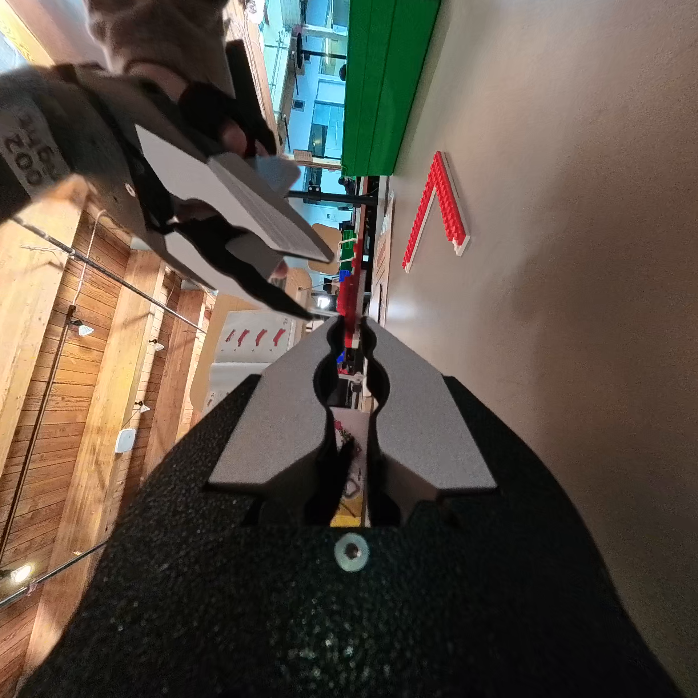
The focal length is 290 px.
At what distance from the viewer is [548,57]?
0.432 ft

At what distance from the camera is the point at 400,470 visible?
0.221ft

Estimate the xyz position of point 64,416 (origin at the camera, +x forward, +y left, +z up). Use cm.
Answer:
(288.0, 280.2, -66.7)

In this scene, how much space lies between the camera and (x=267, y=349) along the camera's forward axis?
605mm

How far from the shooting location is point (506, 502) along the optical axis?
0.061 m

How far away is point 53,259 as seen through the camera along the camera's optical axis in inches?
88.39

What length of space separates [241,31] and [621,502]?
7.133 meters

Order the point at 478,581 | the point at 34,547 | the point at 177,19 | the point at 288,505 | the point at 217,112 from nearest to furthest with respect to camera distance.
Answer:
the point at 478,581, the point at 288,505, the point at 217,112, the point at 177,19, the point at 34,547

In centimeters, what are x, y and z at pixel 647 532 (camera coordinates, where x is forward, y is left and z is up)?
(7.3, -7.5, -4.6)

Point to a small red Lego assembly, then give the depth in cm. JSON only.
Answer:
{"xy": [347, 302], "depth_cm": 15.0}

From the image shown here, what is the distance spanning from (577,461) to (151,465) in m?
5.336

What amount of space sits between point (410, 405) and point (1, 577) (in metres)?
4.093

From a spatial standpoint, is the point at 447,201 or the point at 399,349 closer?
the point at 399,349

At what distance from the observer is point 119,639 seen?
4.1cm

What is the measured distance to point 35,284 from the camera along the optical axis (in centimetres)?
216.6

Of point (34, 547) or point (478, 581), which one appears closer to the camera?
point (478, 581)

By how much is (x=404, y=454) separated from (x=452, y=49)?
1.244 ft

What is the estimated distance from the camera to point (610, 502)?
84mm

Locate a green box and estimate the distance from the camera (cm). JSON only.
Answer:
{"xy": [377, 75], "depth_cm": 40.5}
